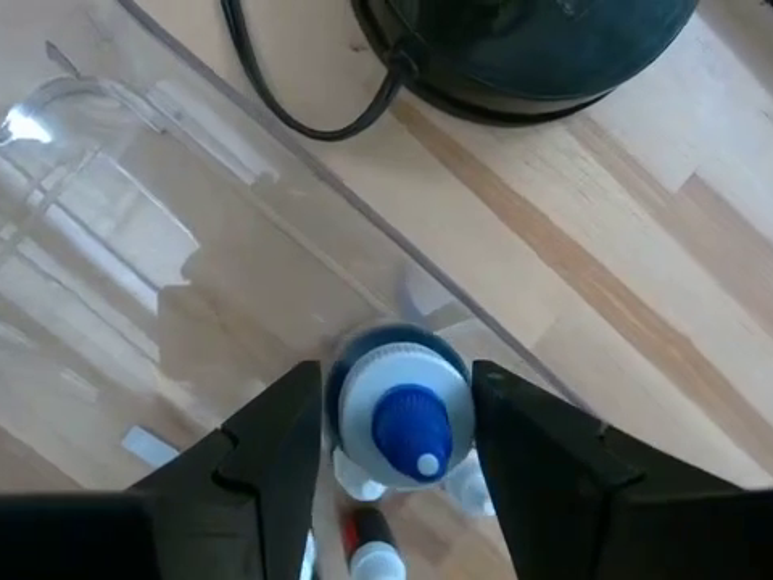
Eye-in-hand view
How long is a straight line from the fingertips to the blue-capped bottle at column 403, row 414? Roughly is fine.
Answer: 2 cm
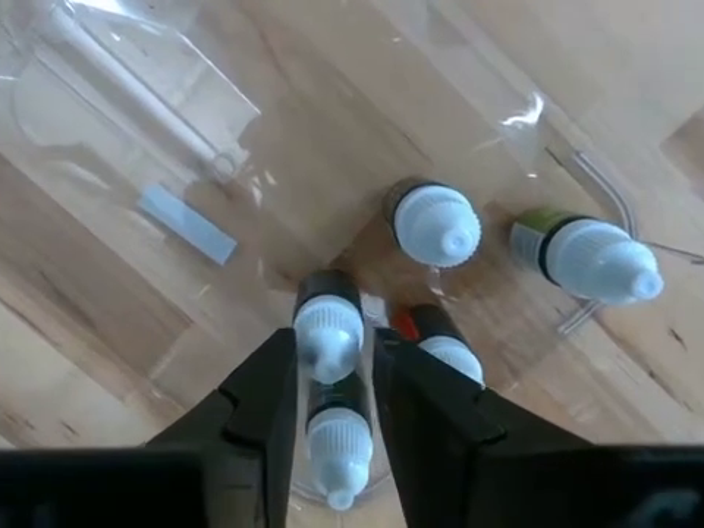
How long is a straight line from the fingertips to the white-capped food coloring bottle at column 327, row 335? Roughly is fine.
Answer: 1 cm
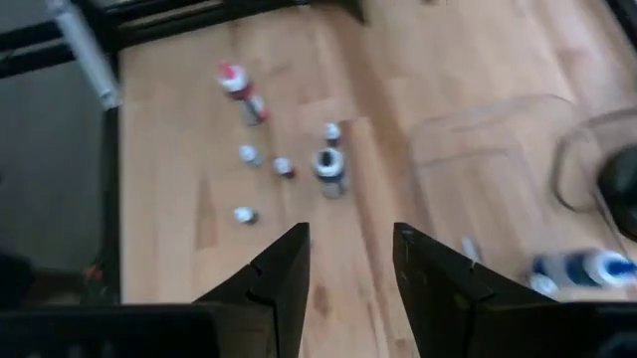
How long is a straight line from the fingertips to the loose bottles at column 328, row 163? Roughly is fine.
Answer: 23 cm
